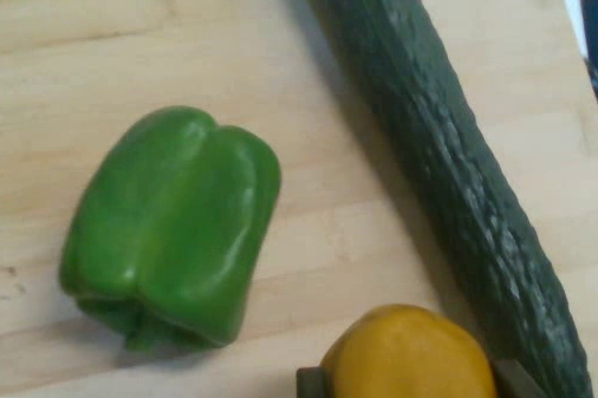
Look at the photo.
If sunlight bounced off a mirror at the green bell pepper @ column 174, row 226 and landed on the cucumber, which way in the frame would the reflected light travel, left or right? Format: JSON
=> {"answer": "right"}
Which half of the frame is the better place to drop a tool that must not touch the cucumber, left or right? Format: JSON
=> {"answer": "left"}
